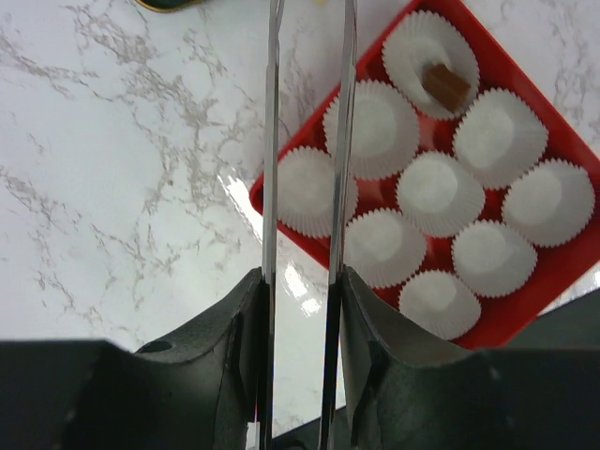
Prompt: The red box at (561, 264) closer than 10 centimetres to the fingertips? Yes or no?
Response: no

